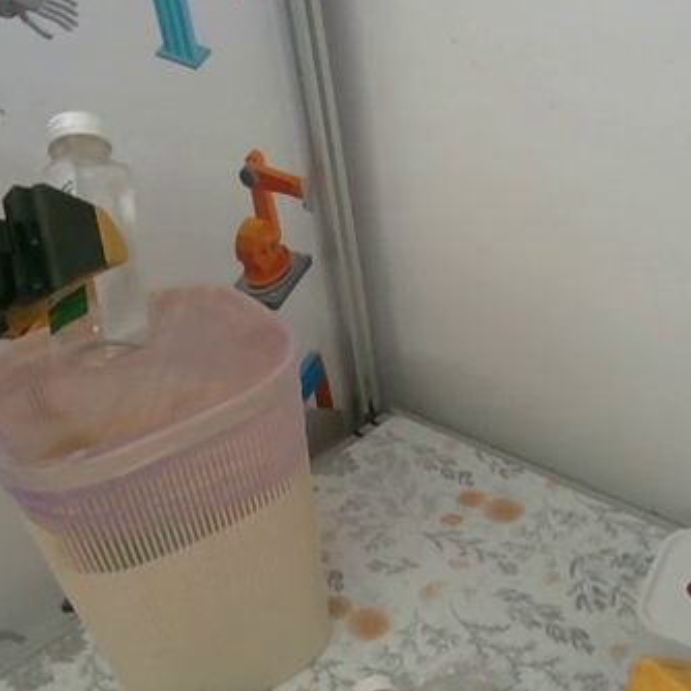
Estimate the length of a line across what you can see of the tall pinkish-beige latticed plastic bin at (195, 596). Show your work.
Physical size ~ 21.0 cm
Opposite edges: (49, 561), (302, 435)
Size in the image = sqrt((302 - 49)**2 + (561 - 435)**2) = 283 px
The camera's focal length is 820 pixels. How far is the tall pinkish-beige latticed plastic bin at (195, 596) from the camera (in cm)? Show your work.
Distance from the camera = focal length * physical size / size in the image = 820 * 21.0 / 283 = 60.8 cm
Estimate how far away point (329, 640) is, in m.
0.76
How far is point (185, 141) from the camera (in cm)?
83.5
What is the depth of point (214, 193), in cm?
87.6
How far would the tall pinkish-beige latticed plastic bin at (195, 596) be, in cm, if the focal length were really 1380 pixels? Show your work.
Distance from the camera = focal length * physical size / size in the image = 1380 * 21.0 / 283 = 102.4 cm
